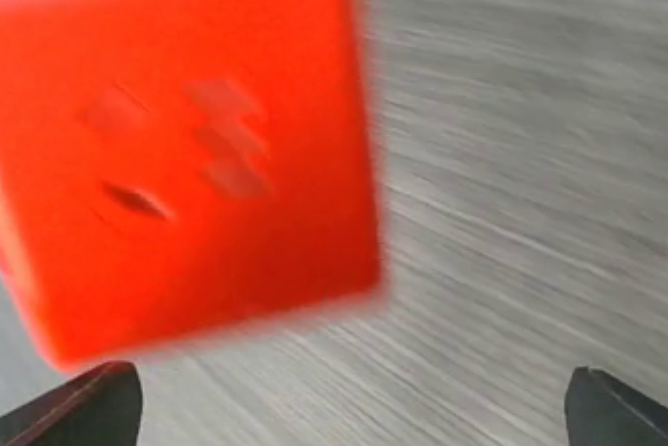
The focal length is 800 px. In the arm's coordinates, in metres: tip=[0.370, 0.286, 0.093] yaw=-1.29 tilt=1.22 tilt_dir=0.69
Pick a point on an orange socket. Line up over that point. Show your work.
Orange socket: at (157, 108)
Spot straight below the gripper: (580, 396)
Offset right in the image ≈ 0.018 m, ignoring height (the point only appears left of the landing spot because of the viewpoint)
Offset up in the image ≈ 0.035 m
Image right, in the arm's axes = (cos(yaw), sin(yaw)) = (cos(-1.29), sin(-1.29)) = (0.277, -0.961)
Image up, in the arm's axes = (-sin(yaw), cos(yaw)) = (0.961, 0.277)
Move = offset right × image right + offset up × image up = 0.018 × (0.277, -0.961) + 0.035 × (0.961, 0.277) = (0.039, -0.008) m
Target = tip + move = (0.370, 0.286) + (0.039, -0.008) = (0.409, 0.278) m
Distance to move = √(0.039² + (-0.008)²) = 0.040 m
Already lined up (within 0.02 m)? 0.040 ≥ 0.02, so no
